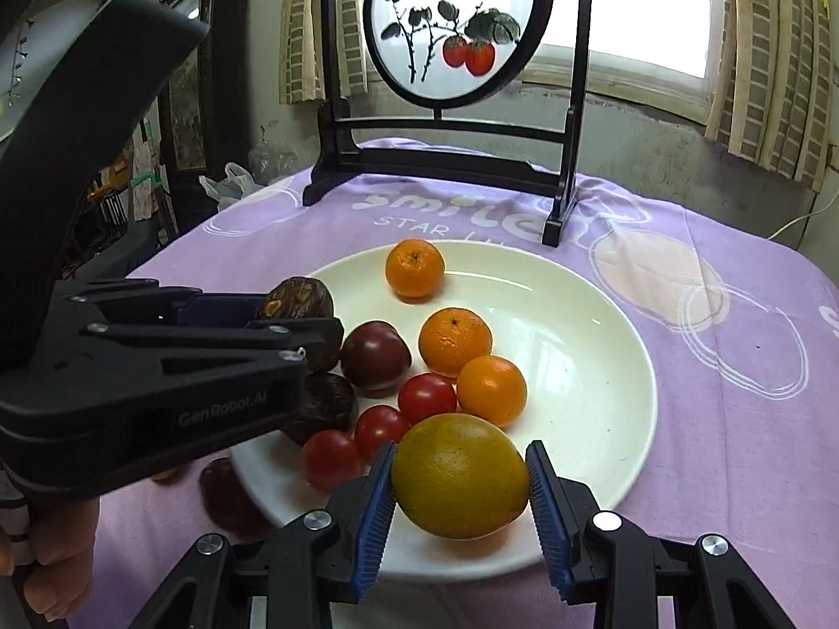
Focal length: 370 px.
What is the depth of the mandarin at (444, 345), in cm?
22.2
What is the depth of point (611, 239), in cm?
37.6
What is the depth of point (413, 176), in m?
0.463
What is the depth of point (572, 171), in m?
0.375
